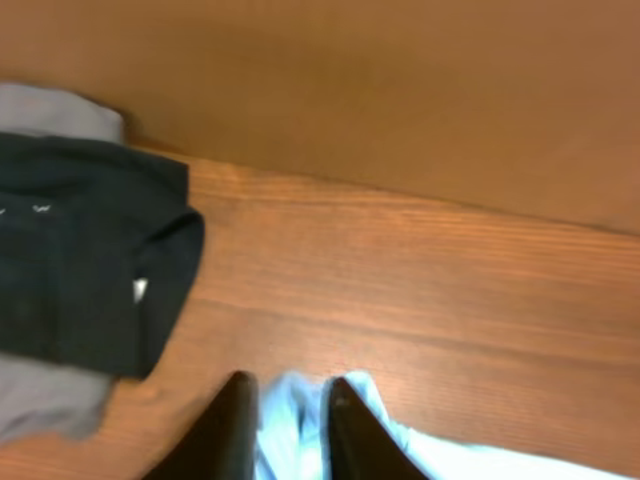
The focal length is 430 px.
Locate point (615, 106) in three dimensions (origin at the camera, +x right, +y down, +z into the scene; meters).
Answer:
(0.234, -0.106, 0.357)

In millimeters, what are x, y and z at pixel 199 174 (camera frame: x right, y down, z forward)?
(-137, -75, 482)

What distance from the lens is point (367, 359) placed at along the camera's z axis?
0.424 m

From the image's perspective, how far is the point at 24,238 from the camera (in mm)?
327

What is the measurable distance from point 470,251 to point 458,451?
0.678 feet

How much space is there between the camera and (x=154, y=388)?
38.1 centimetres

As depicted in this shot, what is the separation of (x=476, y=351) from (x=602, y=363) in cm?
13.4

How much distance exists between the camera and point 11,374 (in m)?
0.321

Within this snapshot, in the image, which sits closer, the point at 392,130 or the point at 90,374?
the point at 90,374

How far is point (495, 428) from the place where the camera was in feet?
1.362

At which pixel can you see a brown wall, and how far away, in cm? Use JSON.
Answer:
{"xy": [399, 80], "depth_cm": 35.1}

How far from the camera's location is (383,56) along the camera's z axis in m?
0.331

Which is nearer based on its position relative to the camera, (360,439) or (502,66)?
(360,439)

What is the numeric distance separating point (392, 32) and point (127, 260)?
0.273m

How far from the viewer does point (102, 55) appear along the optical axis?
352 millimetres

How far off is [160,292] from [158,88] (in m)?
0.184

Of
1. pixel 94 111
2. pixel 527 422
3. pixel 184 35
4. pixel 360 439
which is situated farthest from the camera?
pixel 527 422

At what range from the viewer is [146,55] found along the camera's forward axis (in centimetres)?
34.8
